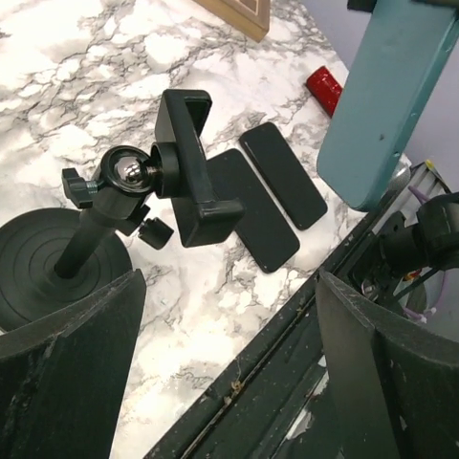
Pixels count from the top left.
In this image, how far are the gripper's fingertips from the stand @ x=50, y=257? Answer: ~7.8in
